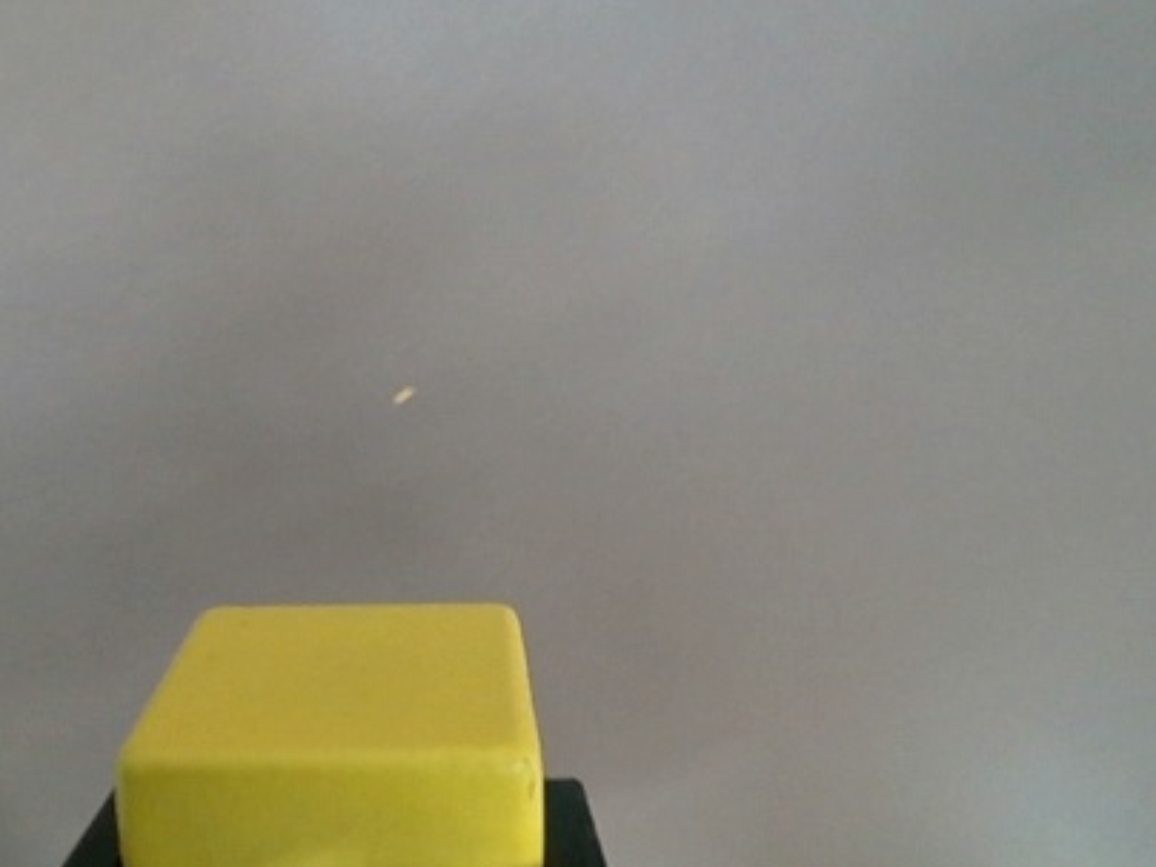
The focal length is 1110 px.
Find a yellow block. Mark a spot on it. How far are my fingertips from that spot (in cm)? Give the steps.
Where the fingertips would meet: at (346, 834), depth: about 16.4 cm
Yellow block: at (333, 782), depth: about 12.7 cm
Ahead = object depth - fingertip depth = 12.7 - 16.4 = -3.7 cm
Right of the fingertips: about 0.1 cm
Down from the fingertips: about -2.0 cm
Total distance = sqrt(ahead^2 + right^2 + down^2) = sqrt((-3.7)^2 + 0.1^2 + (-2.0)^2) = 4.2 cm
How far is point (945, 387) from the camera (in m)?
0.428
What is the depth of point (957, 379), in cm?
42.7
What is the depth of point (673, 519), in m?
0.448
